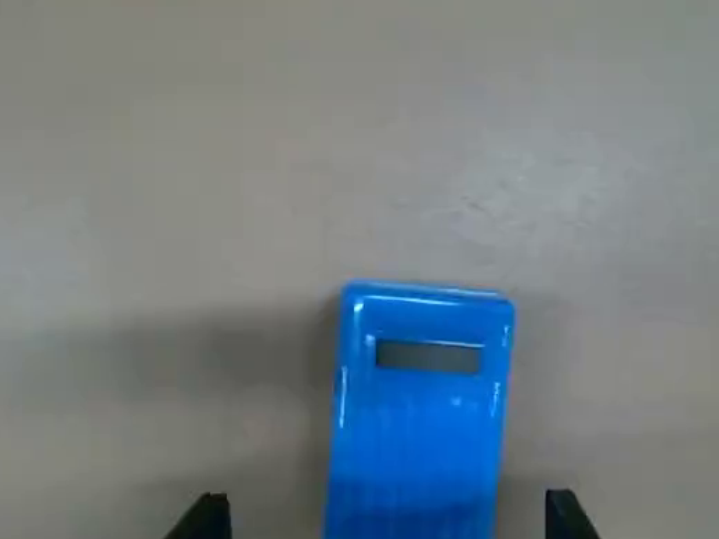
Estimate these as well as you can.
Operator: Based on the hand-eye camera, up or down to aim at the eraser near (x=421, y=451)?
Robot: Direction: up.
Operator: Which way is the eraser near (x=421, y=451) from the fingertips, left or right, and how far?
Robot: 0.8 centimeters to the right to line up with the eraser near (x=421, y=451).
Operator: What is the distance between the camera and the eraser near (x=421, y=451)?
Robot: I'd estimate 15.9 centimeters.
